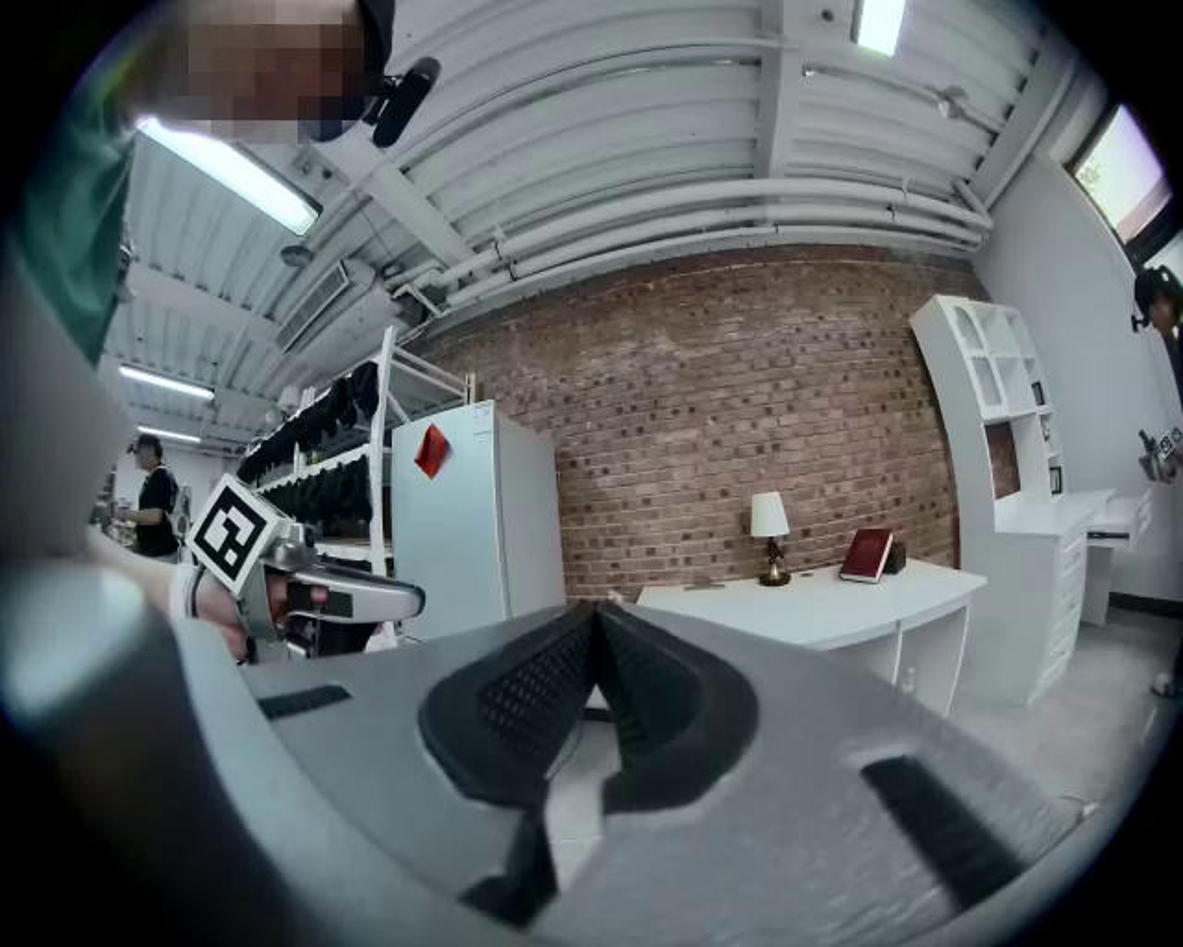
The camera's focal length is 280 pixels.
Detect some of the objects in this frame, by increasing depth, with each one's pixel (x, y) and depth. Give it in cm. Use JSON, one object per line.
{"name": "white refrigerator", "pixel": [481, 541], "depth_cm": 81.5}
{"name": "red cloth", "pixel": [433, 452], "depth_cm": 89.3}
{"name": "table lamp", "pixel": [768, 518], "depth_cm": 99.1}
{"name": "white metal rack", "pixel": [409, 387], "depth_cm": 128.7}

